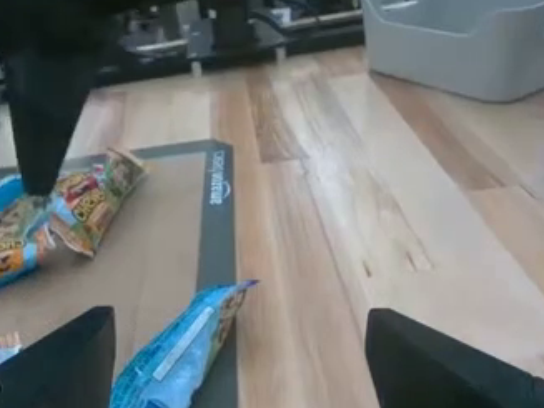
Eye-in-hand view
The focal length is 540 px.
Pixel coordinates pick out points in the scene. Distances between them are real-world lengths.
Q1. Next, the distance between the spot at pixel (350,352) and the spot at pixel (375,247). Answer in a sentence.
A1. distance from the spot at pixel (350,352) to the spot at pixel (375,247) is roughly 9.1 centimeters

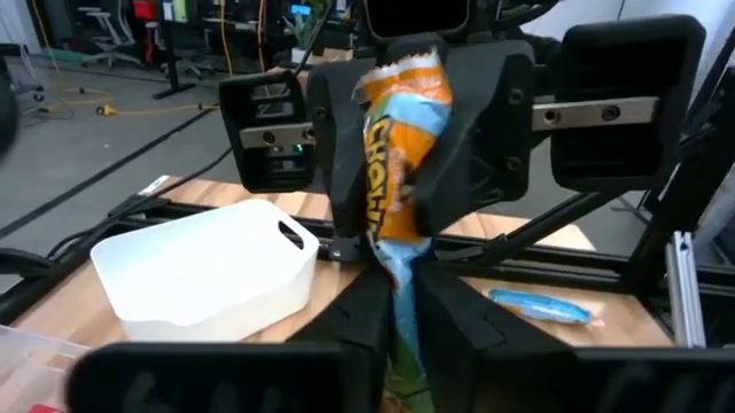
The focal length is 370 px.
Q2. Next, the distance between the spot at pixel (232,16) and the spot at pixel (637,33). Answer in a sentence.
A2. distance from the spot at pixel (232,16) to the spot at pixel (637,33) is roughly 439.7 centimeters

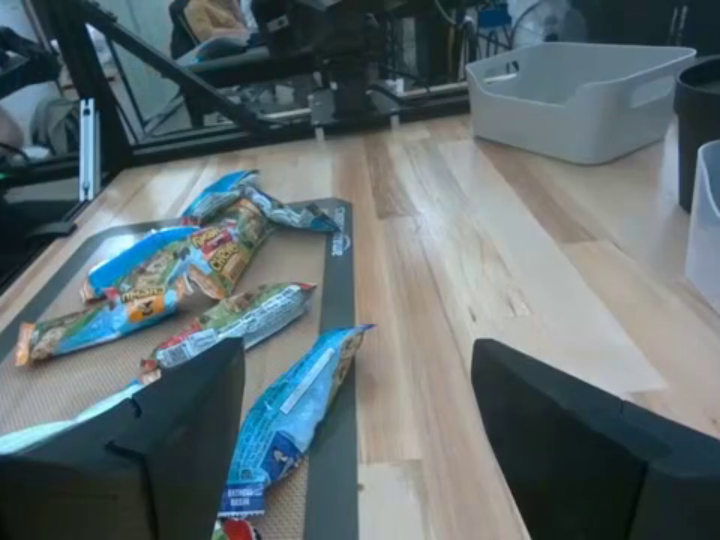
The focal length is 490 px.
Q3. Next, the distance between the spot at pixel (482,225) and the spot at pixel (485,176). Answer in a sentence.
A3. distance from the spot at pixel (482,225) to the spot at pixel (485,176) is roughly 11.1 centimeters

